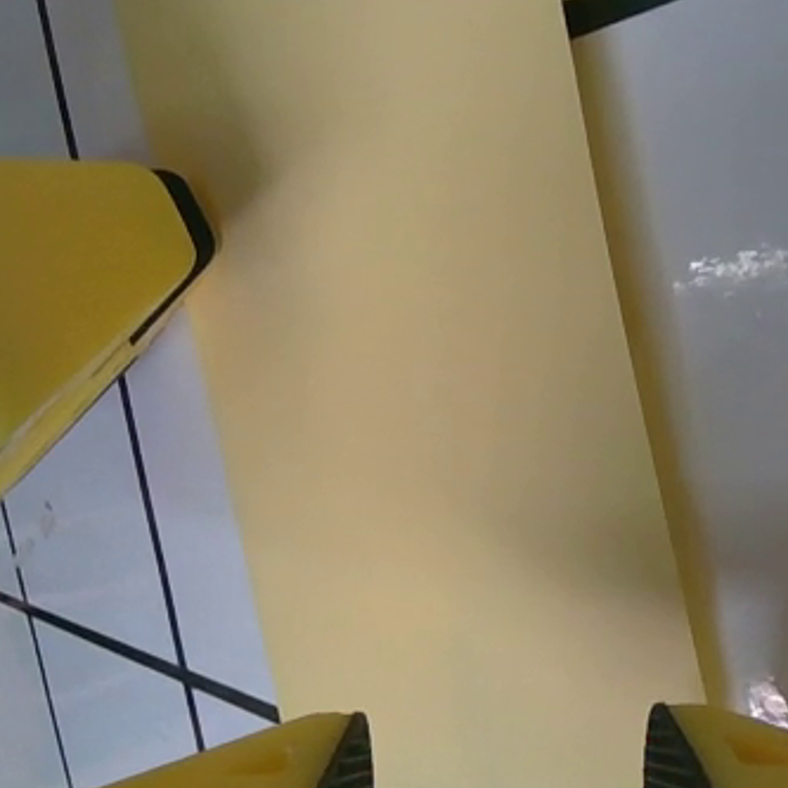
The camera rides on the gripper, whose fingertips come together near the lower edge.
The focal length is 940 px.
> Tell me the sideways offset of the yellow paper @ 339,1 relative to the end effector.
A: 2.2 cm right
B: 2.2 cm left
B: 2.2 cm left
> What forward advance puts the fingertips level with the yellow paper @ 339,1?
A: 9.6 cm
B: 22.0 cm
C: 14.5 cm
D: 6.4 cm
D: 6.4 cm
> in gripper frame, up/down to the yellow paper @ 339,1?
A: 6.6 cm up
B: 6.6 cm down
A: 6.6 cm up
